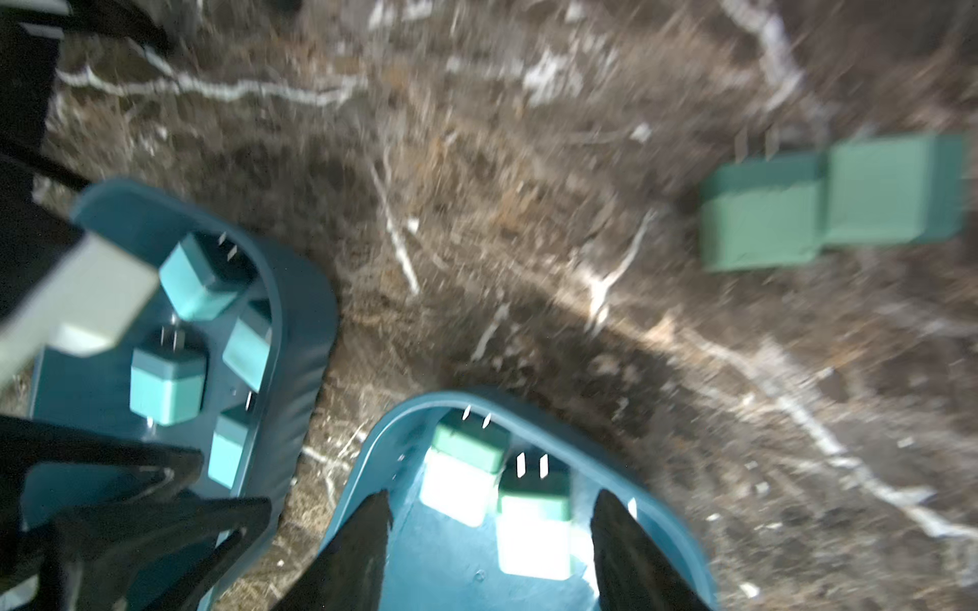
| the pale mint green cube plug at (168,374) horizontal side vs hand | left |
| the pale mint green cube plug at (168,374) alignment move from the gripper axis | 21.8 centimeters to the left and 5.3 centimeters down |
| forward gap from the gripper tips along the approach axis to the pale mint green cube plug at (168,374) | 12.8 centimeters |
